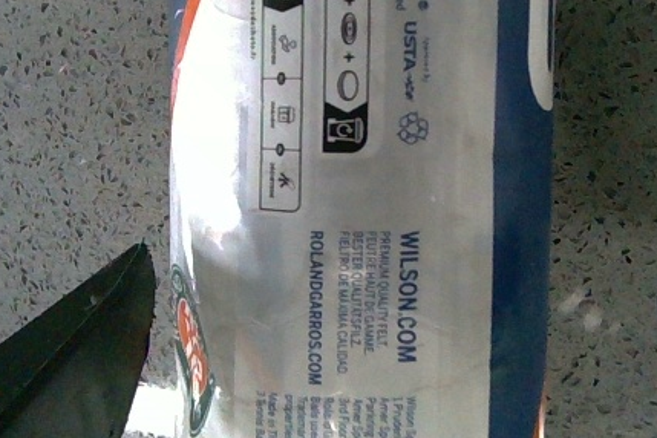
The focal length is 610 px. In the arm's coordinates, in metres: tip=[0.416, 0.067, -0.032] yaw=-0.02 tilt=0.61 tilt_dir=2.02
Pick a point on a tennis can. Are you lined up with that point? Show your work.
Tennis can: at (362, 137)
Going straight down, the gripper lands at: (394, 265)
Gap right in the picture: about 0.000 m
Gap up in the picture: about 0.021 m
Picture right, in the arm's axes = (cos(yaw), sin(yaw)) = (cos(-0.02), sin(-0.02)) = (1.000, -0.020)
Picture up, in the arm's axes = (-sin(yaw), cos(yaw)) = (0.020, 1.000)
Move = gap right * picture right + gap up * picture up = 0.000 * (1.000, -0.020) + 0.021 * (0.020, 1.000) = (0.000, 0.021) m
Goal = tip + move = (0.416, 0.067) + (0.000, 0.021) = (0.416, 0.088) m
Distance to move = sqrt(0.000^2 + 0.021^2) = 0.021 m
Lined up (within 0.02 m)? 0.021 >= 0.02, so no
